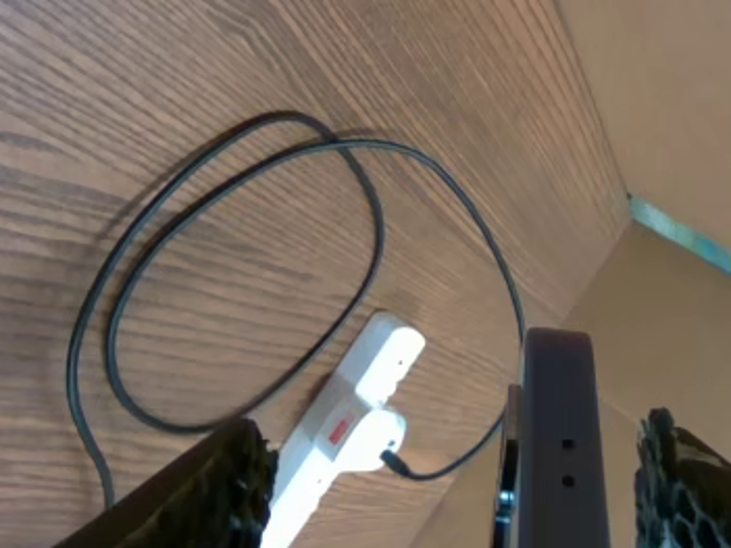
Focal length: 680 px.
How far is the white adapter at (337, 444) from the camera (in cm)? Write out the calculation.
Actual span ≈ 6.3 cm
Edges: (302, 420), (374, 470)
Apparent span = √((374 − 302)² + (470 − 420)²) = 88 px
Depth = focal length × actual span ÷ apparent span = 680 × 6.3 ÷ 88 = 48.7 cm
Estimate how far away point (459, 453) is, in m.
0.800
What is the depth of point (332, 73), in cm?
35.5
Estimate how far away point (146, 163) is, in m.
0.296
